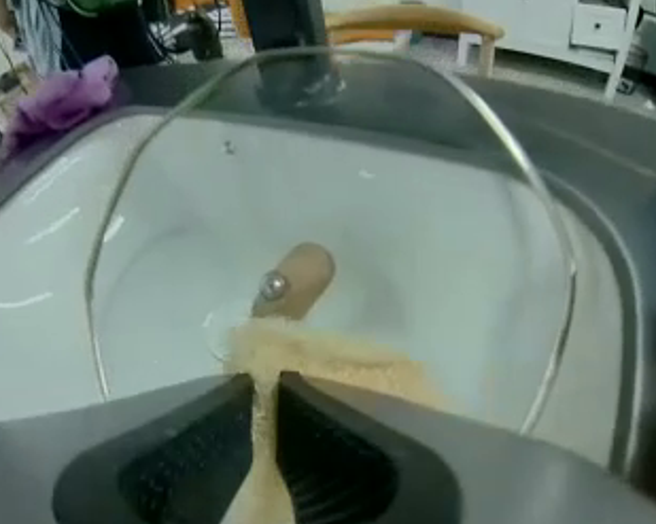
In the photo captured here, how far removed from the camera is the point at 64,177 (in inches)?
9.48

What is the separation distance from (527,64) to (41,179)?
2473 millimetres

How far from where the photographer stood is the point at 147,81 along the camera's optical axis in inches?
11.58

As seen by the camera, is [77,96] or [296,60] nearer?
[296,60]

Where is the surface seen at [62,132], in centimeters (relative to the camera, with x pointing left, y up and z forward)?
(28.7, 13.6, 25.6)

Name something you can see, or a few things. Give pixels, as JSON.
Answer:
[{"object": "glass pot lid", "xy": [230, 181]}, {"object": "wooden knob", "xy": [294, 281]}]

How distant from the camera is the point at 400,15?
58.1 cm

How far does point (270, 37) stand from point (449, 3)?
2547mm

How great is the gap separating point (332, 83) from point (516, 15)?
2034 millimetres

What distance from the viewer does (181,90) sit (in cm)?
26.3

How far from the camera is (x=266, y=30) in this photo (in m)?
0.187

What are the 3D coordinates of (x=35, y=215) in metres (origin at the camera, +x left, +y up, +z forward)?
(0.276, 0.036, 0.225)

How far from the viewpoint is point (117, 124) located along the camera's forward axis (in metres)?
0.261

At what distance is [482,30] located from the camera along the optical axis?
0.500 meters

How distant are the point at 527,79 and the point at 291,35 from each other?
6.896 ft

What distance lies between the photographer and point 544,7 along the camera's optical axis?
1.293 metres
